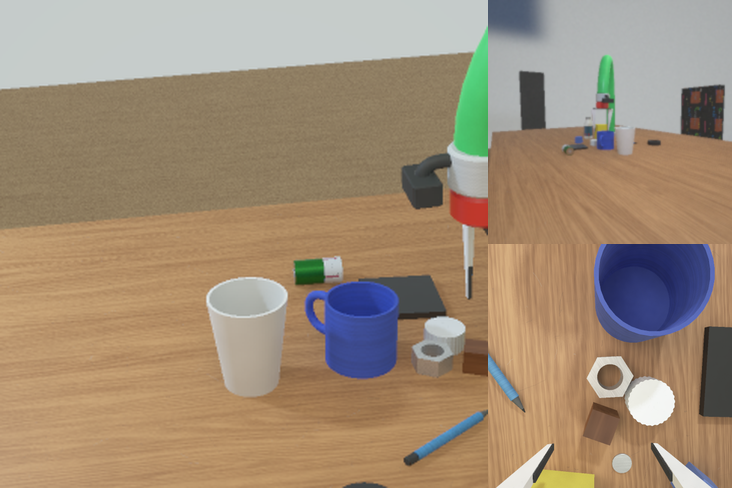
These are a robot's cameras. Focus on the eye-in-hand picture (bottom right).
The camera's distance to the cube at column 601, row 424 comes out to 179 mm.
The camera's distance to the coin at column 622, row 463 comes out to 209 mm.
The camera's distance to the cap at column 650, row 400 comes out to 184 mm.
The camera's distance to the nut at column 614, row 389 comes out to 186 mm.
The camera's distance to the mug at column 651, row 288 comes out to 197 mm.
